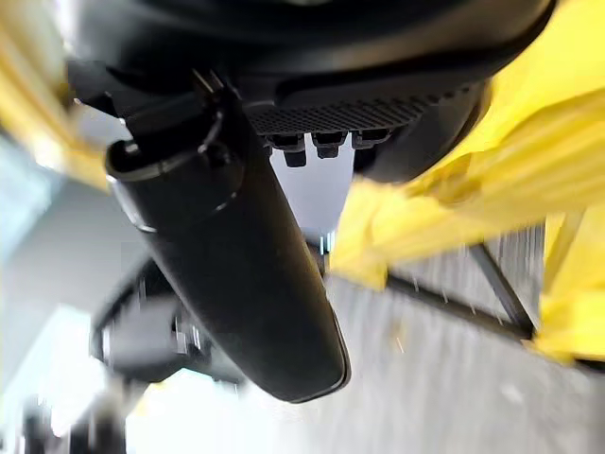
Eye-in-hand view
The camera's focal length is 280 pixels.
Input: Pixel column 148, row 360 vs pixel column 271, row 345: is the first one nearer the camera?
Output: No.
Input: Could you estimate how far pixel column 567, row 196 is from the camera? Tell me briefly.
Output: 16.1 cm, roughly.
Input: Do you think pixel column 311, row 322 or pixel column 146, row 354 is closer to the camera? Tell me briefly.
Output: Should be pixel column 311, row 322.
